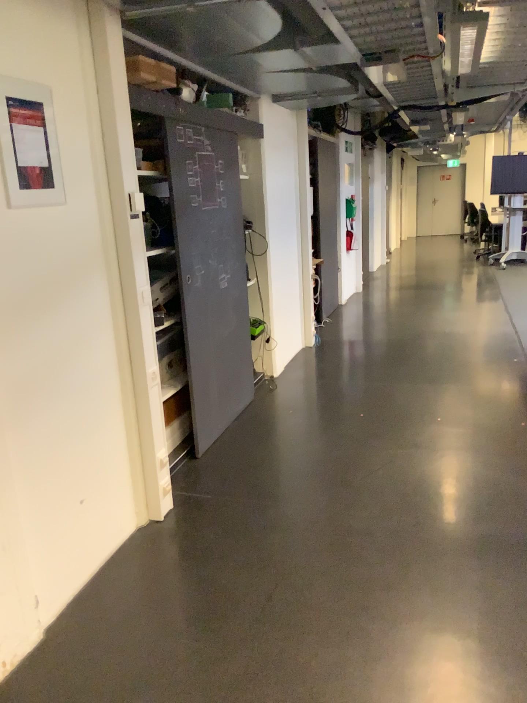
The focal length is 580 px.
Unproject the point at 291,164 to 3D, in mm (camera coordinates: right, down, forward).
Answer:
(225, -1575, 4969)

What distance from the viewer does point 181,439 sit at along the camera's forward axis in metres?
3.35

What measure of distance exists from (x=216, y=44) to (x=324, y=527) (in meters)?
2.31

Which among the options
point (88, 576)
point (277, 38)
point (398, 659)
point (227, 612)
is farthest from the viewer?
point (277, 38)

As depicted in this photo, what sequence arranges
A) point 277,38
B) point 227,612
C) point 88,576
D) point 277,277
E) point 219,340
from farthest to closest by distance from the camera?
point 277,277 → point 219,340 → point 277,38 → point 88,576 → point 227,612

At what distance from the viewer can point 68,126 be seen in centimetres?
220

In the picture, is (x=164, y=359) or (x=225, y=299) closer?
(x=164, y=359)

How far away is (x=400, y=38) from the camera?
103 inches

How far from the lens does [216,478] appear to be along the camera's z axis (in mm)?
3188

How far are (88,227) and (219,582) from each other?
151 centimetres

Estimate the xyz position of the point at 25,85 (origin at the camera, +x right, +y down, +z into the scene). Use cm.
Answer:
(-81, -89, 196)

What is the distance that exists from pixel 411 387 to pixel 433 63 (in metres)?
2.29

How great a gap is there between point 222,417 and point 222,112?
1965mm

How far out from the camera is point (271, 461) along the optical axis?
3.35m

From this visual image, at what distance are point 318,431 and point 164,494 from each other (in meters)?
1.24

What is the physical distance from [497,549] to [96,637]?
5.31ft

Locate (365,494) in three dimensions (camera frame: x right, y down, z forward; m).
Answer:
(0.51, 0.73, 2.93)

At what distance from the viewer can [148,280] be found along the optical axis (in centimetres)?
334

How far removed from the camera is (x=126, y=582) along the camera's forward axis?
92.7 inches

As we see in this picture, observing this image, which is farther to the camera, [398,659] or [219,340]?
[219,340]

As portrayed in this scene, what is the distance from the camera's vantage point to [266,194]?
15.3 feet

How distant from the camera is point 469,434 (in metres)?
3.56

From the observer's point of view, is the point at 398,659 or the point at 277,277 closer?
the point at 398,659
